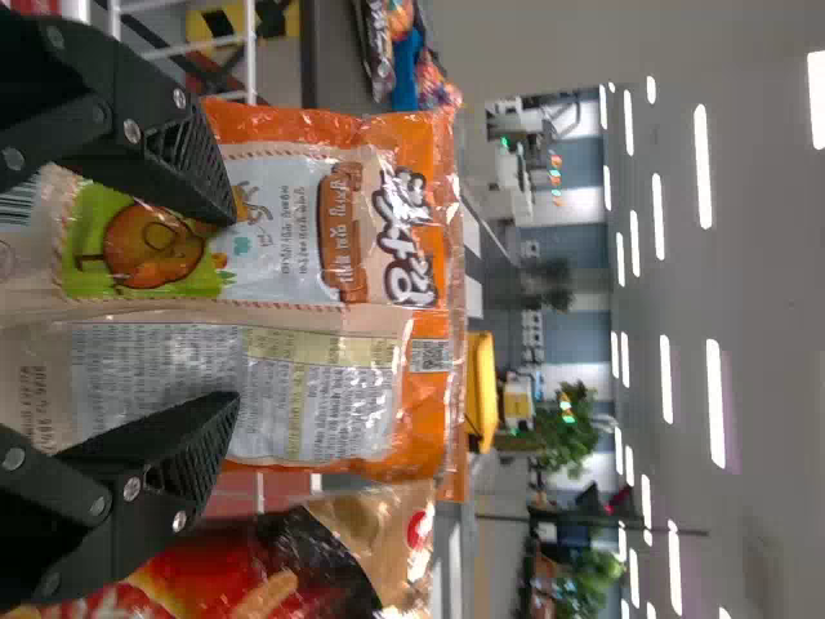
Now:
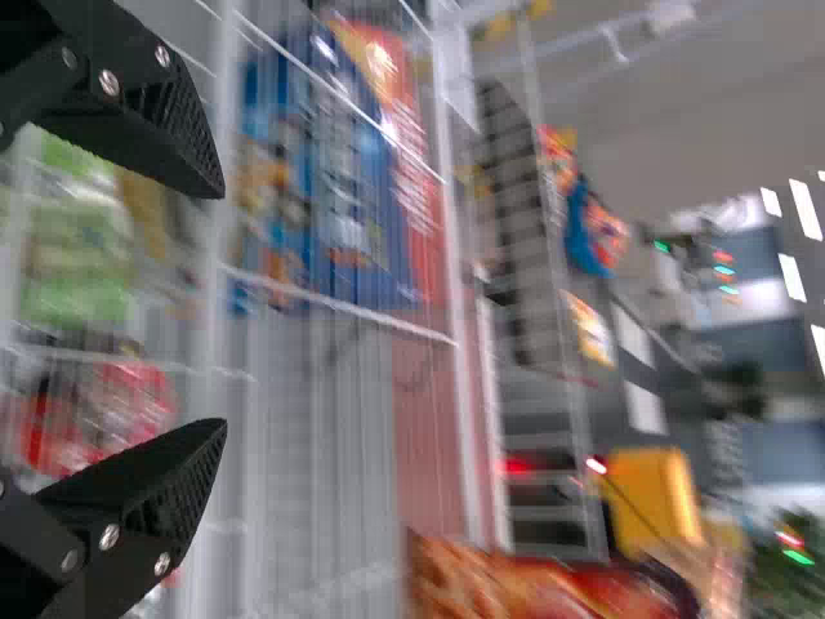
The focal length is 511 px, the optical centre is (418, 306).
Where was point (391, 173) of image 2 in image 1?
out of view
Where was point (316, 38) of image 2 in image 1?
out of view
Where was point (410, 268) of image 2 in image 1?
out of view
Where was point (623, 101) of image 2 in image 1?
out of view
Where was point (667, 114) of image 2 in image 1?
out of view
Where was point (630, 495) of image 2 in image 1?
hidden
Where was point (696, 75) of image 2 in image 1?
out of view
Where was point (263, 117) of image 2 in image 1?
out of view
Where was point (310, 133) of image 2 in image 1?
out of view
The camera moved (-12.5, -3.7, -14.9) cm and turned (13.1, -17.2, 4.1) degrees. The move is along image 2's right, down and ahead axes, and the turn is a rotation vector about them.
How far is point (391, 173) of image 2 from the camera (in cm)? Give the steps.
Match in image 1: out of view, so can't triangulate
Depth ≈ 45.5 cm
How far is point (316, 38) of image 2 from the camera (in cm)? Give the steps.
Match in image 1: out of view, so can't triangulate
Depth ≈ 44.9 cm
